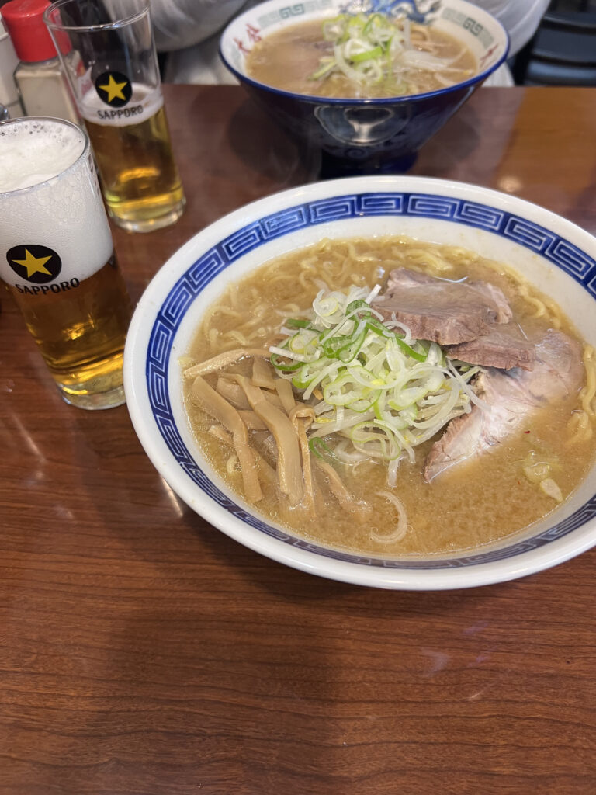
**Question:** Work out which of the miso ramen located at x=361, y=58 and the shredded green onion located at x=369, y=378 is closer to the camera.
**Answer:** the shredded green onion

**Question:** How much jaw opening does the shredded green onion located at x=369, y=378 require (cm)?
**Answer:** 8.7 cm

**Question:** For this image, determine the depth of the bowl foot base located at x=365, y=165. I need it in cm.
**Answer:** 50.0 cm

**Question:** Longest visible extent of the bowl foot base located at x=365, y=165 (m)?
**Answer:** 0.062 m

